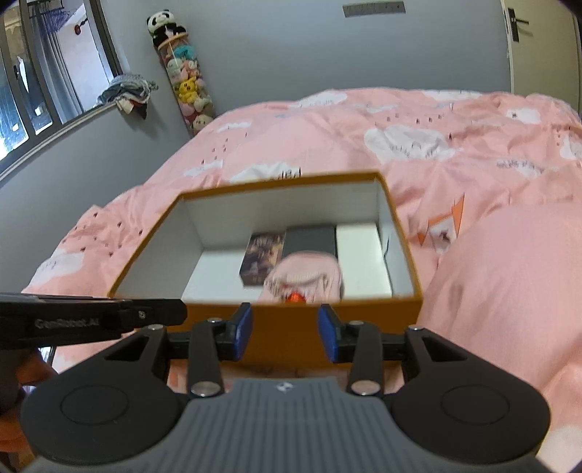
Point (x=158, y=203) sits 613 mm from the camera.
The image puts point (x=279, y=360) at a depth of 259 mm.
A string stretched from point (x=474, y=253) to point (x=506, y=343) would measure 101 mm.
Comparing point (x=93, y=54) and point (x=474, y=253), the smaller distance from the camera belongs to point (x=474, y=253).
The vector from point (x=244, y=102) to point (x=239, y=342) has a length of 2223 mm.
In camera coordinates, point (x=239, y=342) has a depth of 99 mm.
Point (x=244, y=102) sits 1960 mm from the camera.
